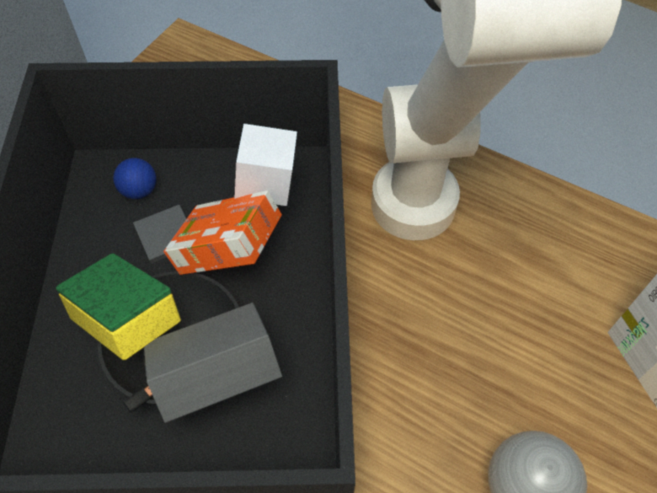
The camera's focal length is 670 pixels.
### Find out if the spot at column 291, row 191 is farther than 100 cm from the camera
No

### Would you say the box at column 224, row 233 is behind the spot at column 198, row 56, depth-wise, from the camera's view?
No

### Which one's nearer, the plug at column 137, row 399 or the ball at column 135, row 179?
The plug

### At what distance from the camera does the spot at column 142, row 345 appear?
52.8 cm

